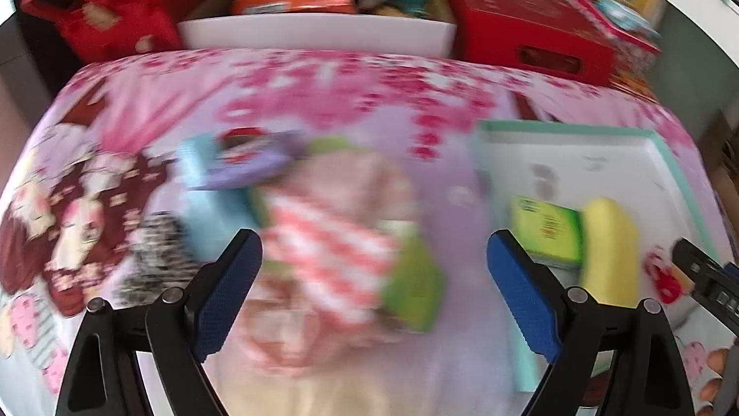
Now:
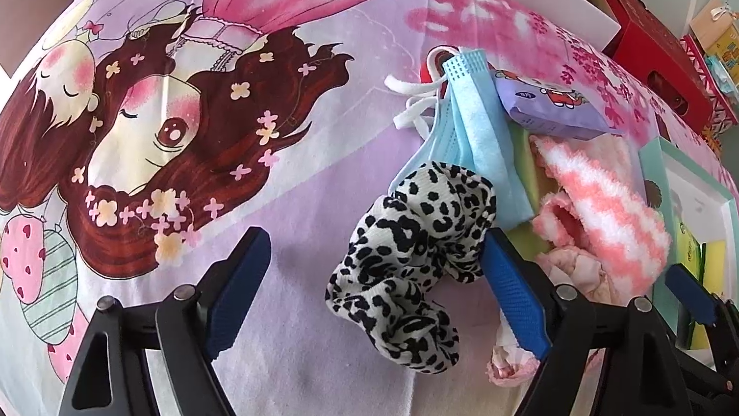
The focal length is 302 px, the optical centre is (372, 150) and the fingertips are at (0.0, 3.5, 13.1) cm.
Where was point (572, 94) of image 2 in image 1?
[260, 147]
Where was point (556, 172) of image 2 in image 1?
[271, 209]
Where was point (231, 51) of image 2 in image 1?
[115, 173]
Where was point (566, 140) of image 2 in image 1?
[271, 181]
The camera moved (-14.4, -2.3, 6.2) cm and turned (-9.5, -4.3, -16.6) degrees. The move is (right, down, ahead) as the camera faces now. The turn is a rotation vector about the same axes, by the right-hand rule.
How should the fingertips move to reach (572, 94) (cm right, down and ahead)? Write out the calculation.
In image 1: (260, 147)
Lens distortion: too large to triangulate
Depth by eye ≈ 11.9 cm
Right of the camera ≈ 9.5 cm
Down from the camera ≈ -2.7 cm
From the fingertips = (right, down, depth) − fingertips = (9.5, -2.7, 11.9) − (0.0, 3.5, 13.1) = (9.5, -6.2, -1.2) cm
Between the fingers? no
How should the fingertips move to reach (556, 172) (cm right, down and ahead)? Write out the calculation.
In image 1: (271, 209)
Lens distortion: too large to triangulate
Depth by eye ≈ 12.7 cm
Right of the camera ≈ 9.0 cm
Down from the camera ≈ 1.1 cm
From the fingertips = (right, down, depth) − fingertips = (9.0, 1.1, 12.7) − (0.0, 3.5, 13.1) = (9.0, -2.4, -0.4) cm
Between the fingers? no
